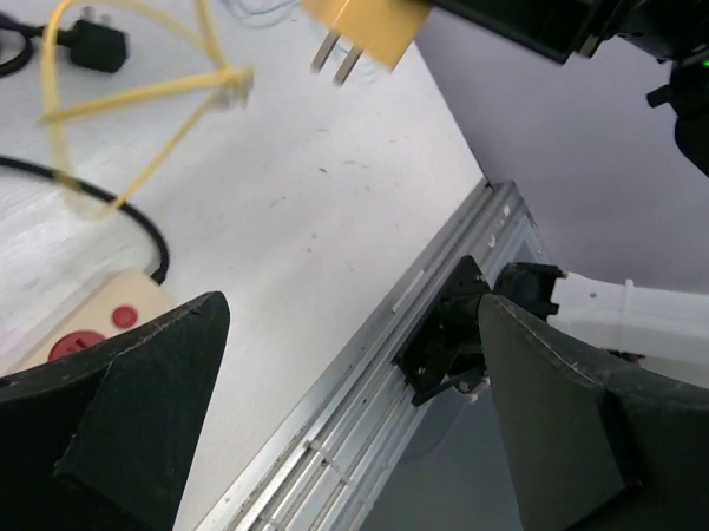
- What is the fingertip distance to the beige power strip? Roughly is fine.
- 227mm
